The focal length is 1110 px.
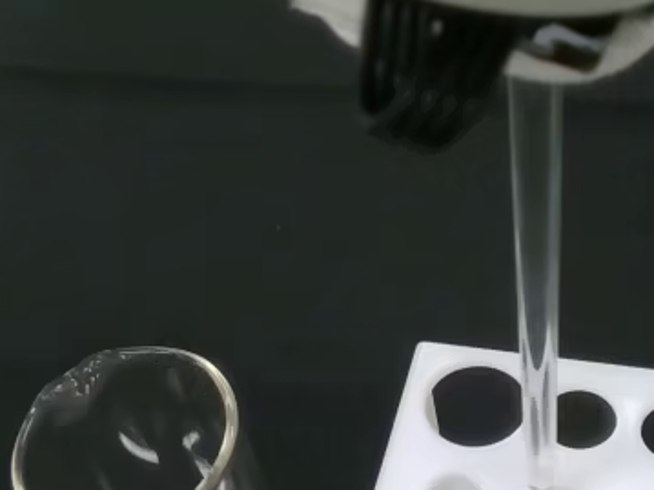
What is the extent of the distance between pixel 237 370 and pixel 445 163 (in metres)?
0.148

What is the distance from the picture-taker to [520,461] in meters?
0.316

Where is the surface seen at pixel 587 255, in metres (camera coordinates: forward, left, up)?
(0.481, -0.114, -0.005)

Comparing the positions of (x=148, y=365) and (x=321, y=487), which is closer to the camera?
(x=148, y=365)

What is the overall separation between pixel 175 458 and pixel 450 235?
0.589 ft

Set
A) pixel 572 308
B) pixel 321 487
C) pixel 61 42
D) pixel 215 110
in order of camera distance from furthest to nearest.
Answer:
pixel 61 42 > pixel 215 110 > pixel 572 308 > pixel 321 487

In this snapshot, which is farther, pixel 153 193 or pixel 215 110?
pixel 215 110

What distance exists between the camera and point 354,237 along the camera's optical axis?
51.2 centimetres

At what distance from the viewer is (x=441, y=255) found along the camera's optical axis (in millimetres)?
495

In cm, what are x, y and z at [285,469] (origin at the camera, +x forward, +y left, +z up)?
(43.3, 1.6, -8.8)

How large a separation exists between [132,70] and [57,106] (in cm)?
4.6

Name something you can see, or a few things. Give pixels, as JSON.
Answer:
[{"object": "glass rod", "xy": [538, 301]}]

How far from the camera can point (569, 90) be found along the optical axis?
55.6 cm

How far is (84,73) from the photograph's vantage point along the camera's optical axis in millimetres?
634

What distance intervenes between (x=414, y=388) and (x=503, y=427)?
3.1 cm

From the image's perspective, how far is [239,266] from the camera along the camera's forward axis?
0.512 metres

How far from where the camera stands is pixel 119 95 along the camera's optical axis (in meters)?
0.615

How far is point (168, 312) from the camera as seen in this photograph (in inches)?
19.70
